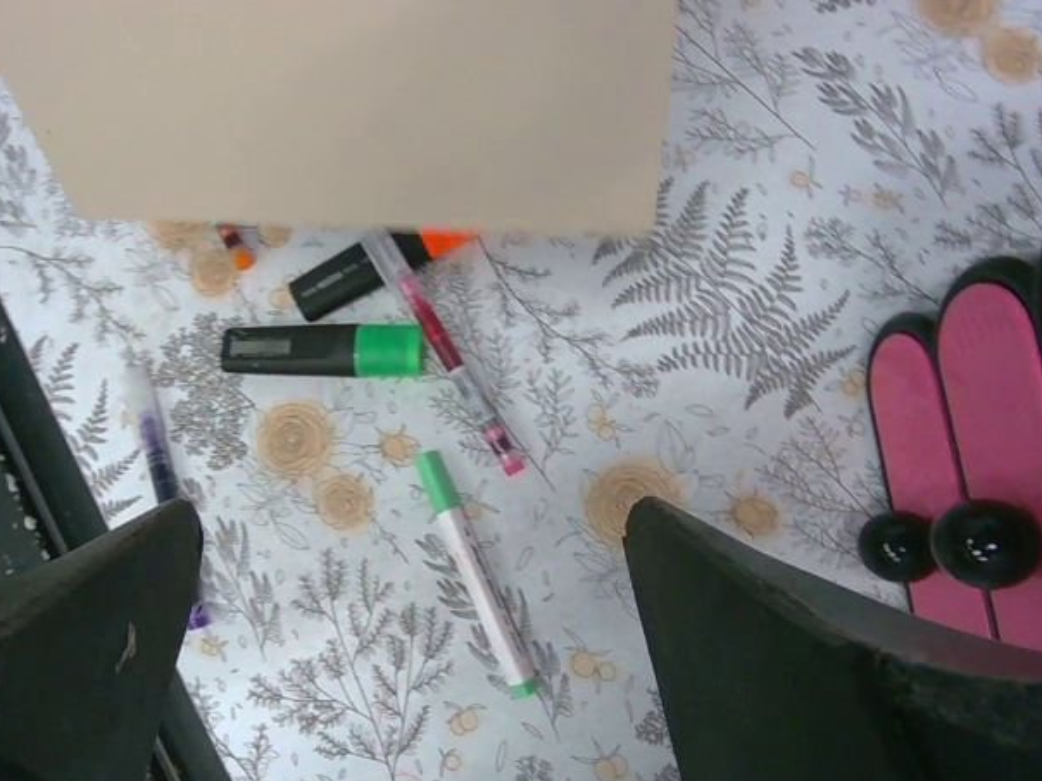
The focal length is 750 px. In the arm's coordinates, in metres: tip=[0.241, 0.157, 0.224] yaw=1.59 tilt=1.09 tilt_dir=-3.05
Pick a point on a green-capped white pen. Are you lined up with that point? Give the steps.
Green-capped white pen: at (471, 569)
Going straight down, the gripper lands at: (477, 551)
Error right in the picture ≈ -0.003 m
Error up in the picture ≈ -0.008 m
Picture right, in the arm's axes = (cos(yaw), sin(yaw)) = (cos(1.59), sin(1.59)) = (-0.019, 1.000)
Picture up, in the arm's axes = (-sin(yaw), cos(yaw)) = (-1.000, -0.019)
Move = error right · picture right + error up · picture up = -0.003 · (-0.019, 1.000) + (-0.008) · (-1.000, -0.019) = (0.008, -0.003) m
Goal = tip + move = (0.241, 0.157) + (0.008, -0.003) = (0.249, 0.154) m
Length of the move = √(0.008² + (-0.003)²) = 0.009 m
Lined up (within 0.02 m)? 0.009 < 0.02, so yes
